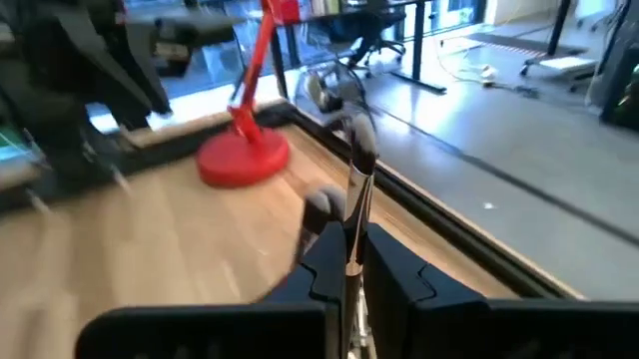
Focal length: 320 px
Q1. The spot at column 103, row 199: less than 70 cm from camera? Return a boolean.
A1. true

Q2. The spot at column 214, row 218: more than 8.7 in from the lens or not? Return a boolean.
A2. true

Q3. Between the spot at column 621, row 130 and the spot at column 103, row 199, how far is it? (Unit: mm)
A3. 2695 mm

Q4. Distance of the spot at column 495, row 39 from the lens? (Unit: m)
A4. 3.703 m

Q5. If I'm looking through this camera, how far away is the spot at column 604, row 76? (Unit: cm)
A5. 217.1 cm

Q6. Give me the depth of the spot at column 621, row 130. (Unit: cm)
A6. 201.2 cm

